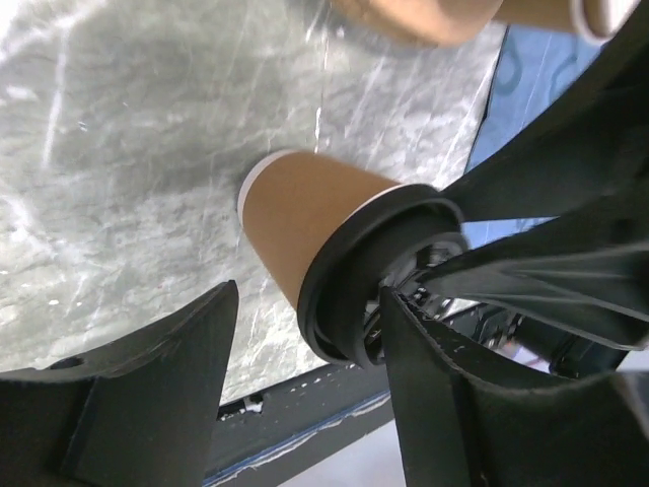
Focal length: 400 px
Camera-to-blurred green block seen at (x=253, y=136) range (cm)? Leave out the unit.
can't see any blurred green block
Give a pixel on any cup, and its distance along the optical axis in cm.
(x=304, y=208), 17.1 cm
